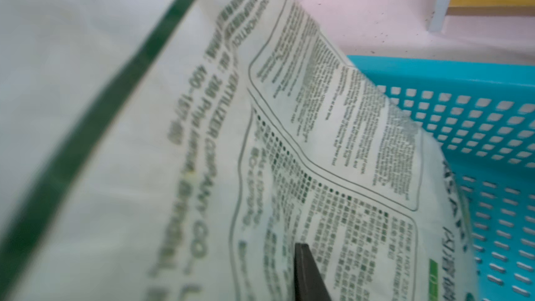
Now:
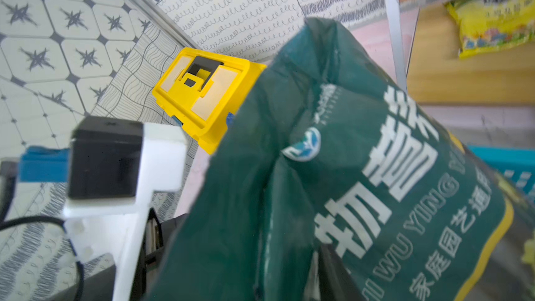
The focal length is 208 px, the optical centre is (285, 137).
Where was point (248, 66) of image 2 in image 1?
out of view
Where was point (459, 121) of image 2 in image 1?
[517, 38]
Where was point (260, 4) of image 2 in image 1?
out of view
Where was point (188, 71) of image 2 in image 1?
out of view
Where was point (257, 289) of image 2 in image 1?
moved
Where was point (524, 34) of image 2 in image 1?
out of view
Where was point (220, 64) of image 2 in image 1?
out of view
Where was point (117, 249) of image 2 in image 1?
out of view
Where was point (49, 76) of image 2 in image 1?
out of view
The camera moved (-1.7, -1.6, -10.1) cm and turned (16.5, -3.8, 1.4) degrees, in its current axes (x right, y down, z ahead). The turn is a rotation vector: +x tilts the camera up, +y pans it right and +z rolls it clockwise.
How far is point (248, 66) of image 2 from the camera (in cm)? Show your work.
In image 1: out of view, so can't triangulate
Depth: about 34.4 cm
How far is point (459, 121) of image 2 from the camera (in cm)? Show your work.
In image 1: (517, 38)
Lens distortion: small, but non-square pixels can throw off triangulation
Depth: about 31.1 cm
